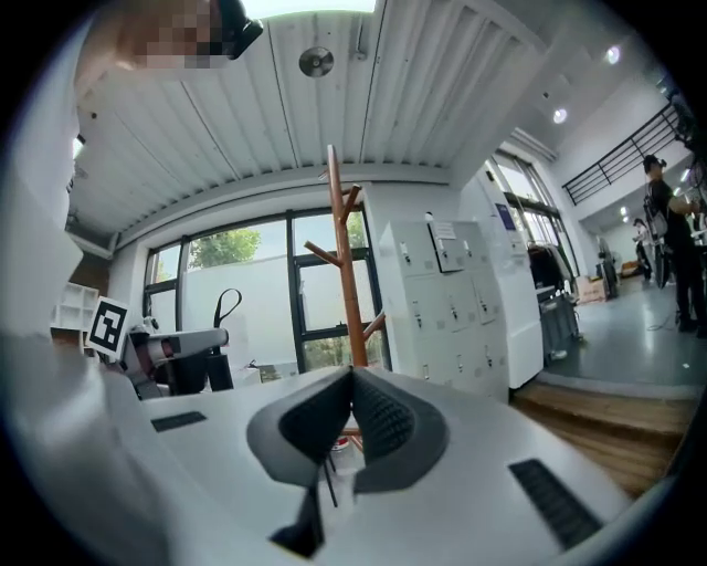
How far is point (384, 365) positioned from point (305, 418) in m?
1.894

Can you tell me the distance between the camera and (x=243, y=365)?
1.106m

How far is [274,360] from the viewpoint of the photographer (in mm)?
1615

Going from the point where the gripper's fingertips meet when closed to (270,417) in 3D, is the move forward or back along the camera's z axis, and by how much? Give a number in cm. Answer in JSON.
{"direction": "back", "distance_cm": 5.0}

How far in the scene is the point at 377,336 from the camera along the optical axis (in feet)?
5.935

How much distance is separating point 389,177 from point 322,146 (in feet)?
2.755

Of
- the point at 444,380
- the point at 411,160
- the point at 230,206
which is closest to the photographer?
the point at 444,380

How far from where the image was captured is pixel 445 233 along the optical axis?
123.0cm

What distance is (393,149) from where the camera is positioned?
62.37 inches

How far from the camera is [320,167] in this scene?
1664 millimetres

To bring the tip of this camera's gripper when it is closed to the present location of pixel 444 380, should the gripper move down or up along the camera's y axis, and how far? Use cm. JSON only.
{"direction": "down", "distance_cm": 64.0}

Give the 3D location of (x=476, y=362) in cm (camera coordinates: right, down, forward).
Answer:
(92.8, 60.3, 106.2)

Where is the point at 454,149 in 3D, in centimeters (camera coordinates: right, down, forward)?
(121.4, -167.2, 156.3)

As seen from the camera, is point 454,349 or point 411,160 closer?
point 454,349

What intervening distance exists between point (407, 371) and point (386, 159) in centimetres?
226.0

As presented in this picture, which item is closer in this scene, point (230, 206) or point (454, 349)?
point (454, 349)

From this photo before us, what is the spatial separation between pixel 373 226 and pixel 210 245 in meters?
2.144

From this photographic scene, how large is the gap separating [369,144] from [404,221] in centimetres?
108.6

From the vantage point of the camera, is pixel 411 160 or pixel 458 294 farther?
pixel 411 160

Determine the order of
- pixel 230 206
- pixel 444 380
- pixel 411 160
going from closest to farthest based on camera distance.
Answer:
pixel 444 380, pixel 230 206, pixel 411 160

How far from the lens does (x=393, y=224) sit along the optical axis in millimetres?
1210

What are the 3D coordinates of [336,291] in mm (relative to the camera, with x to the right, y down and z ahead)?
(-223, 77, 1805)

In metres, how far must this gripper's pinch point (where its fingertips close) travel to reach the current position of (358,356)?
0.250

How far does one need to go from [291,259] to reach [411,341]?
1474 millimetres

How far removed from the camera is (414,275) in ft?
3.750

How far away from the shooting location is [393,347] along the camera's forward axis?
1.517 meters

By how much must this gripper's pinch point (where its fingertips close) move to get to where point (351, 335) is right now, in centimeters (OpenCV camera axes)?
(-0.4, 5.6, 24.0)
